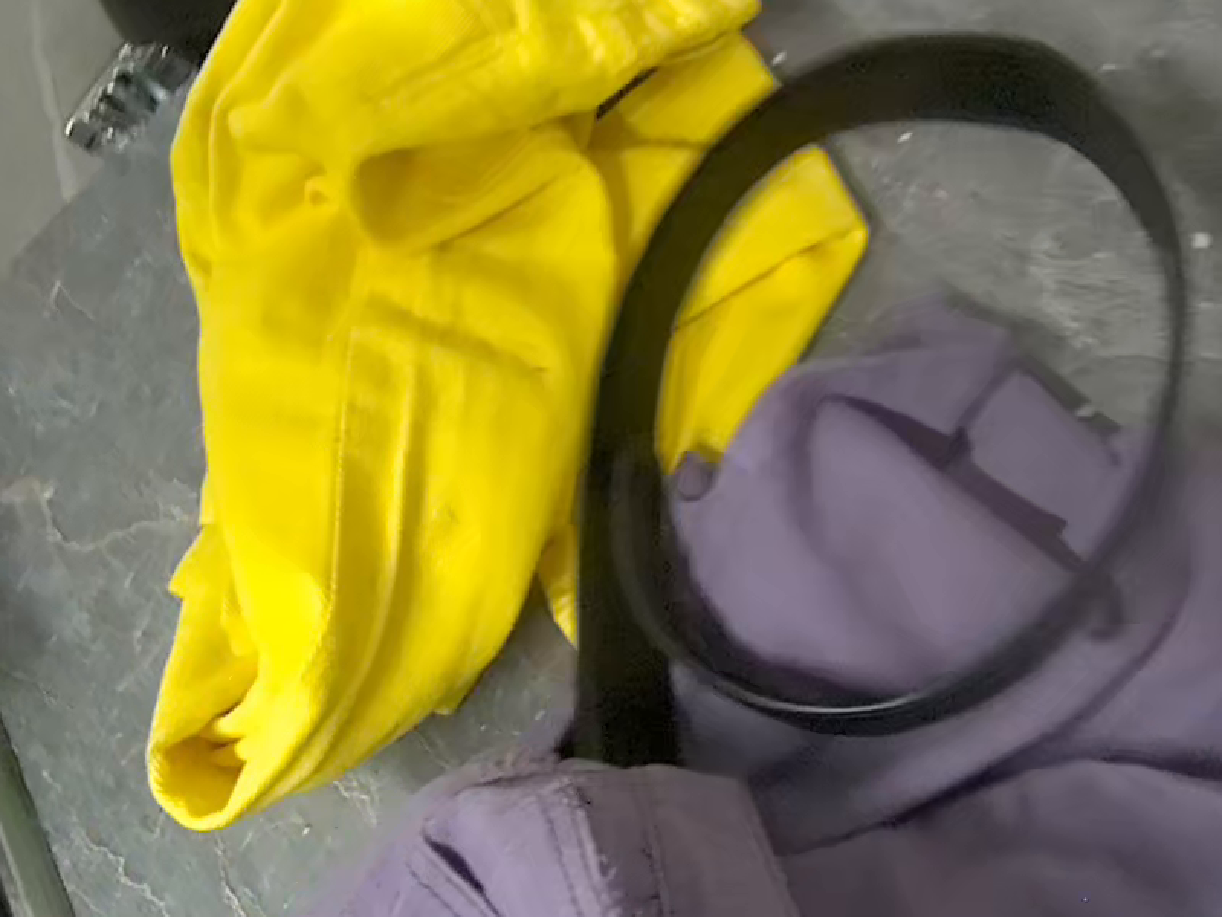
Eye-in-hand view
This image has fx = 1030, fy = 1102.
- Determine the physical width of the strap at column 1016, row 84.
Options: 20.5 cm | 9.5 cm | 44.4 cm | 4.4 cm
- 20.5 cm
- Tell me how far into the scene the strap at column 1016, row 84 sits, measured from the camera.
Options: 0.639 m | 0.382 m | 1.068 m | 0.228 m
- 0.382 m
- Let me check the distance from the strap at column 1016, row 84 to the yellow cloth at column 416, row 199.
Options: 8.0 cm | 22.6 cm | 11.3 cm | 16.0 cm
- 22.6 cm
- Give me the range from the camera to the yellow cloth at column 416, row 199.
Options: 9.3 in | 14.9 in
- 14.9 in
